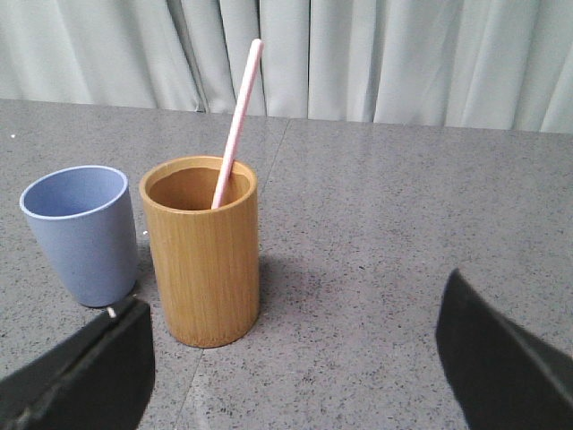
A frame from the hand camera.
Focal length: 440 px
1. Would the cup be in the half of this photo touching the neighbouring image if the neighbour went on the left?
yes
2. In a vertically flipped version of this photo, is the cup on the left or right?
left
